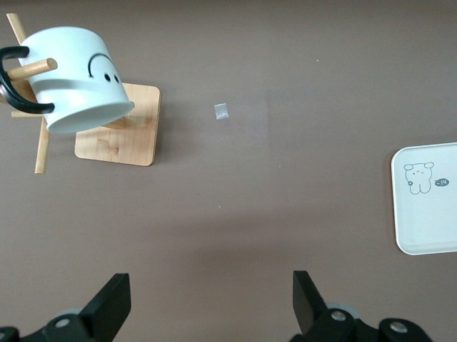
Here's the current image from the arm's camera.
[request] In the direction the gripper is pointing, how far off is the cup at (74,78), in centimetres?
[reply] About 12.5 centimetres
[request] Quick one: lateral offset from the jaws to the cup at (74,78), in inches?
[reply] Left 5.8 inches
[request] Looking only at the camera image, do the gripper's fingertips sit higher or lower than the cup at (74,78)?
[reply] Lower
